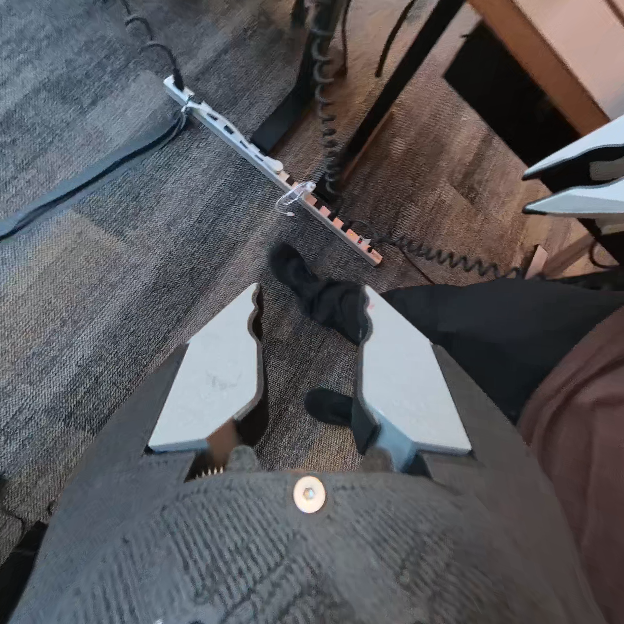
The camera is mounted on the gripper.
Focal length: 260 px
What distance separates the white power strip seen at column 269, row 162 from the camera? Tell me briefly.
Close to 87.7 centimetres.
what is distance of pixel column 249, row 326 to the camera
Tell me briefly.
The camera is 10.0 centimetres from pixel column 249, row 326.
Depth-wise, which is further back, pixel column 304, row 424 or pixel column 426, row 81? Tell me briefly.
Pixel column 426, row 81 lies farther out.
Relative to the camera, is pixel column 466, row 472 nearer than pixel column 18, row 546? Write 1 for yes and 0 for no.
1
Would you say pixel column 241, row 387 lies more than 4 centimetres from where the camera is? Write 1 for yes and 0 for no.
1
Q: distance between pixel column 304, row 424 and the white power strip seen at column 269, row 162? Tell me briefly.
That's roughly 89.6 centimetres.
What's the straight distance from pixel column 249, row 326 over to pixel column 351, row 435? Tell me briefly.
Roughly 96.5 centimetres in a straight line.
